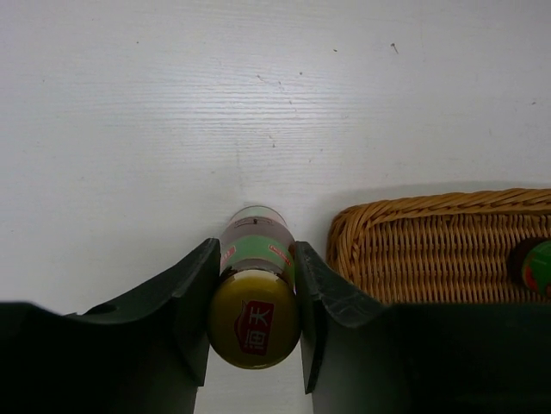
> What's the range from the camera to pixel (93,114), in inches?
The range from the camera to pixel (93,114) is 10.9 inches.
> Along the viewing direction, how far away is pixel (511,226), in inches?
Measured from the camera, pixel (511,226) is 12.9 inches away.
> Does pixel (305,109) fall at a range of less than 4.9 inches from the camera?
no
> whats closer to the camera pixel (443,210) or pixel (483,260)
Between pixel (443,210) and pixel (483,260), the one that comes first in depth is pixel (443,210).
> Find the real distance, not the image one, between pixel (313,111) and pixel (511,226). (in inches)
Straight-line distance, pixel (313,111) to pixel (511,226): 8.9 inches.
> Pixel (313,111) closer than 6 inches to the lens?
no
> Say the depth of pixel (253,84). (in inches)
The depth of pixel (253,84) is 11.4 inches.
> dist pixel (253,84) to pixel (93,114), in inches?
A string stretched from pixel (253,84) to pixel (93,114) would measure 5.3 inches.
